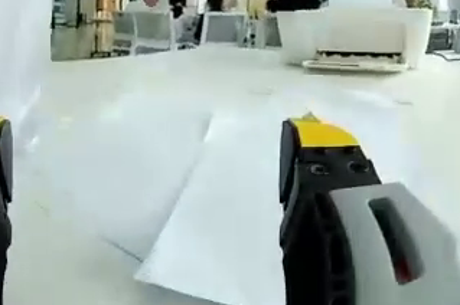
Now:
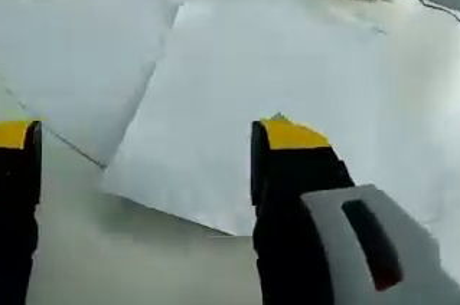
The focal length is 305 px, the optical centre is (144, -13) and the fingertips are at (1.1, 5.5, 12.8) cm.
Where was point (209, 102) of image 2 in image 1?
[241, 203]
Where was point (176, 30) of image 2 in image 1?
[210, 142]
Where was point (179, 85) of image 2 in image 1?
[213, 189]
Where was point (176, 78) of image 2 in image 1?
[211, 185]
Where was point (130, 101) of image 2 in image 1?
[168, 208]
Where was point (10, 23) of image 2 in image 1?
[57, 144]
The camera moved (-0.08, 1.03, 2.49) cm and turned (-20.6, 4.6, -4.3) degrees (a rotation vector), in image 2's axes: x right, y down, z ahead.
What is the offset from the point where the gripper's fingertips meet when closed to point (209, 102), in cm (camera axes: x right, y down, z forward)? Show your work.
Same point in image 1: (241, 203)
Lens distortion: too large to triangulate
Estimated depth ≈ 17.8 cm
Right of the camera ≈ 4.1 cm
Down from the camera ≈ 7.2 cm
From the fingertips = (right, down, depth) - fingertips = (4.1, 7.2, 17.8) - (1.1, 5.5, 12.8) = (3.0, 1.7, 5.0) cm
Would the fingertips close on that exact spot? no
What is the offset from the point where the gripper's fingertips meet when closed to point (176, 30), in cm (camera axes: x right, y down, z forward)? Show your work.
Same point in image 1: (210, 142)
Lens distortion: too large to triangulate
Estimated depth ≈ 28.7 cm
Right of the camera ≈ 3.0 cm
Down from the camera ≈ 4.2 cm
From the fingertips = (right, down, depth) - fingertips = (3.0, 4.2, 28.7) - (1.1, 5.5, 12.8) = (1.9, -1.3, 15.9) cm
Would the fingertips close on that exact spot? no
